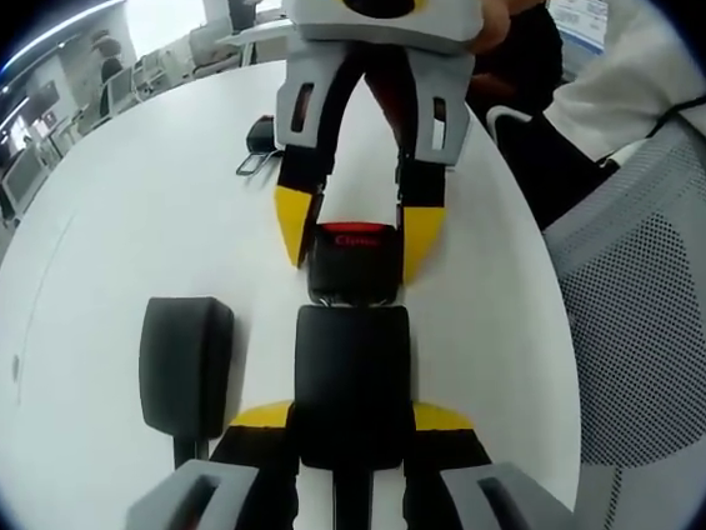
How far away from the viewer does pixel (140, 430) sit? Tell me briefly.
Approximately 3.8 inches.
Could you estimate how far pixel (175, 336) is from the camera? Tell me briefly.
About 4.1 inches from the camera.
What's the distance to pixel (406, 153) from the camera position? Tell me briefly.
It's 4.9 inches away.
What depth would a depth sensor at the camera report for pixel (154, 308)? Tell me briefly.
It's 4.4 inches away.
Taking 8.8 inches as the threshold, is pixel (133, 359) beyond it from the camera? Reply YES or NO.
NO
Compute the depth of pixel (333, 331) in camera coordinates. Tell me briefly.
Depth: 4.1 inches.
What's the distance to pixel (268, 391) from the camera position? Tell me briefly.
The depth is 4.7 inches.
